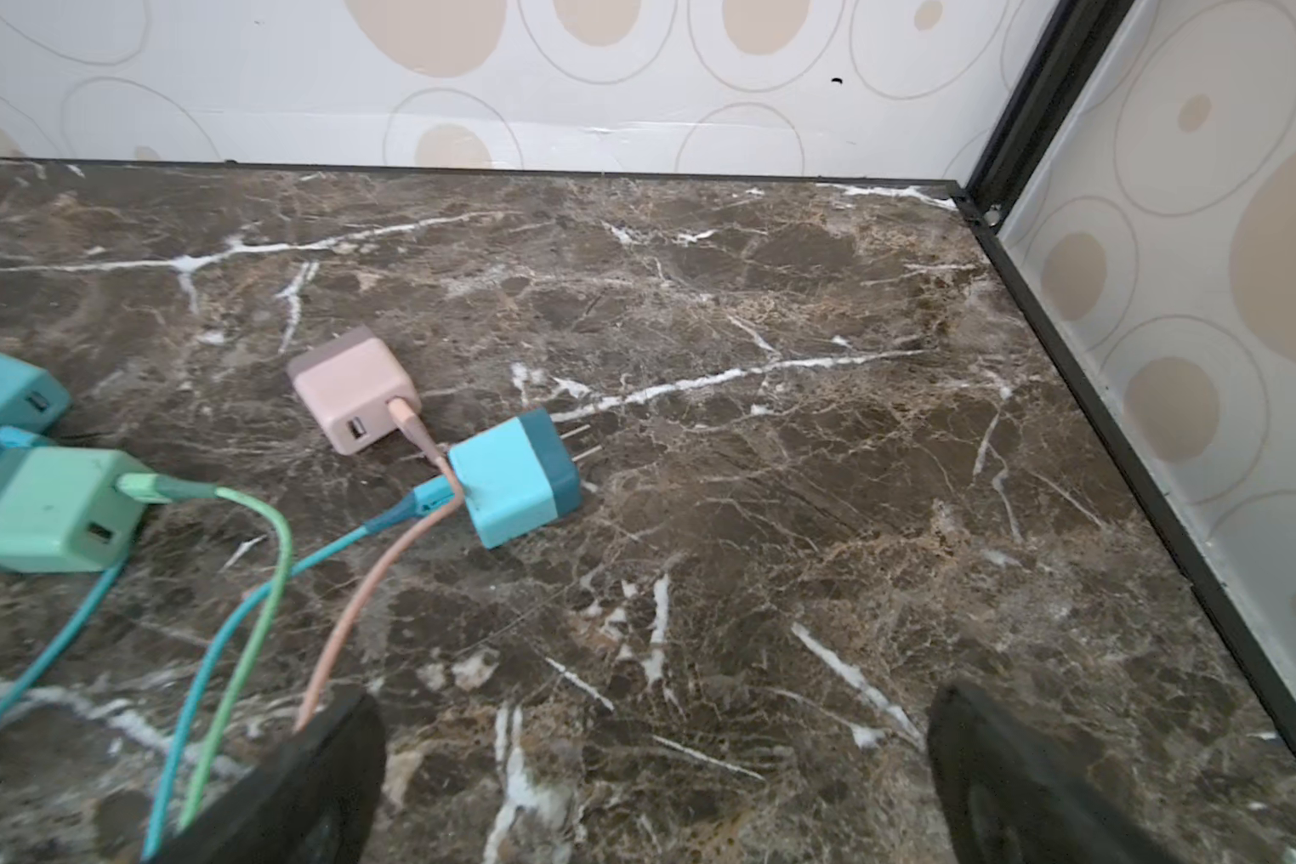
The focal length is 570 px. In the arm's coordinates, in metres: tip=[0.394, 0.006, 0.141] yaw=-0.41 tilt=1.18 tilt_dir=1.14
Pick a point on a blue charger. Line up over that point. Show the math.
Blue charger: pixel (516, 479)
Spot straight below the gripper: (636, 821)
Error right in the picture ≈ -0.051 m
Error up in the picture ≈ 0.104 m
Picture right, in the arm's axes = (cos(yaw), sin(yaw)) = (cos(-0.41), sin(-0.41)) = (0.917, -0.399)
Picture up, in the arm's axes = (-sin(yaw), cos(yaw)) = (0.399, 0.917)
Move = error right × picture right + error up × picture up = -0.051 × (0.917, -0.399) + 0.104 × (0.399, 0.917) = (-0.005, 0.116) m
Goal = tip + move = (0.394, 0.006) + (-0.005, 0.116) = (0.389, 0.122) m
Distance to move = √((-0.005)² + 0.116²) = 0.116 m
Lined up before moving (within 0.02 m)? 0.116 ≥ 0.02, so no
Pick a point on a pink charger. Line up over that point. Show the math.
Pink charger: pixel (355, 389)
Spot straight below the gripper: (636, 821)
Error right in the picture ≈ -0.128 m
Error up in the picture ≈ 0.145 m
Picture right, in the arm's axes = (cos(yaw), sin(yaw)) = (cos(-0.41), sin(-0.41)) = (0.917, -0.399)
Picture up, in the arm's axes = (-sin(yaw), cos(yaw)) = (0.399, 0.917)
Move = error right × picture right + error up × picture up = -0.128 × (0.917, -0.399) + 0.145 × (0.399, 0.917) = (-0.060, 0.184) m
Goal = tip + move = (0.394, 0.006) + (-0.060, 0.184) = (0.334, 0.190) m
Distance to move = √((-0.060)² + 0.184²) = 0.194 m
Lined up before moving (within 0.02 m)? 0.194 ≥ 0.02, so no
